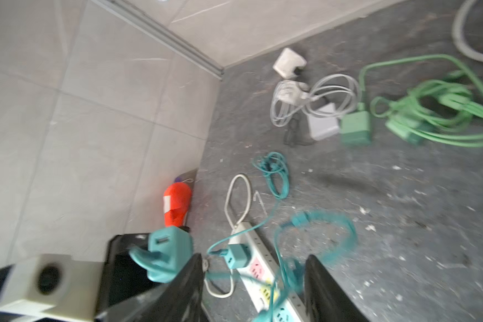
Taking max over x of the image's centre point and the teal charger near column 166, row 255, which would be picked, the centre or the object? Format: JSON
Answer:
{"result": "the centre"}
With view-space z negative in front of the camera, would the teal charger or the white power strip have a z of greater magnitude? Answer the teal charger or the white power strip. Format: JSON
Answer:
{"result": "the white power strip"}
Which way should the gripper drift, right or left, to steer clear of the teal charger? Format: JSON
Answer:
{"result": "right"}
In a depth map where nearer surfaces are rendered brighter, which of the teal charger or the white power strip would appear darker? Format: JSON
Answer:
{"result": "the white power strip"}
